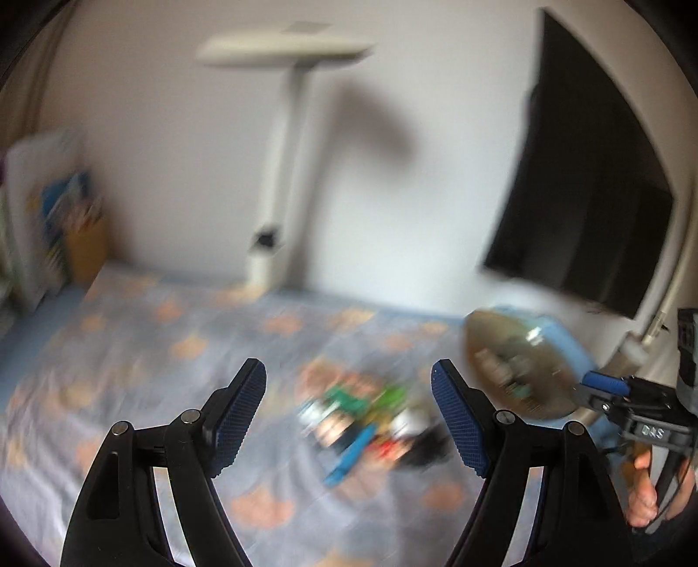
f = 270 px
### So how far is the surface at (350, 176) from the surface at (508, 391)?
395 mm

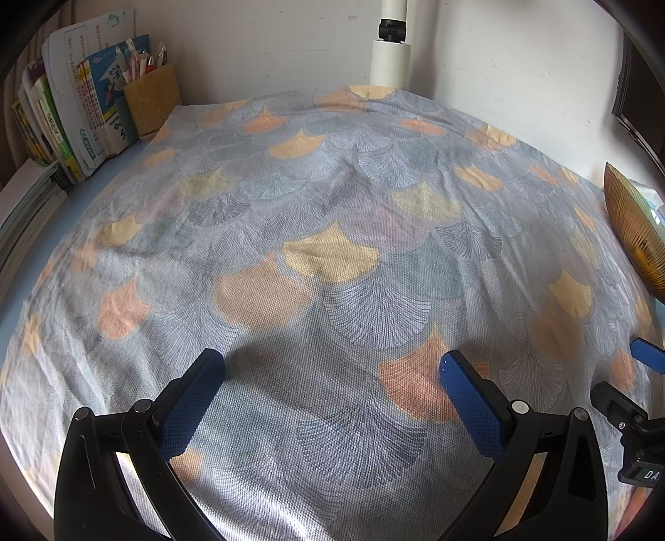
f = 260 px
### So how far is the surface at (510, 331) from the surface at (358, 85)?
294 mm

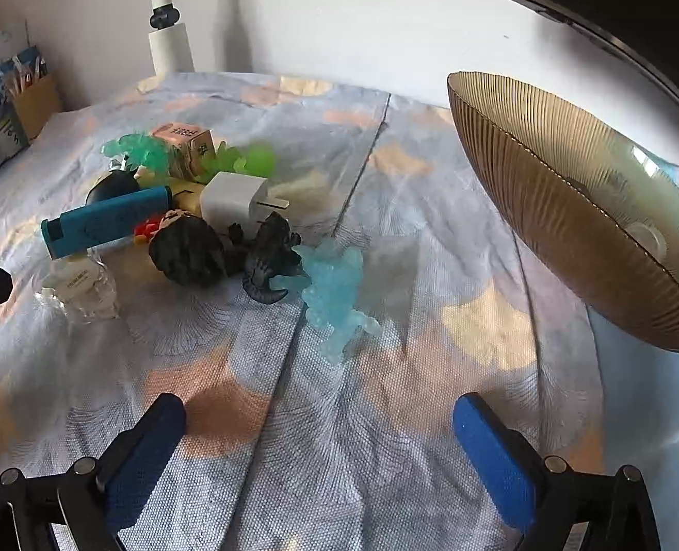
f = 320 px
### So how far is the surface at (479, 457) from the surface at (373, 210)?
141 mm

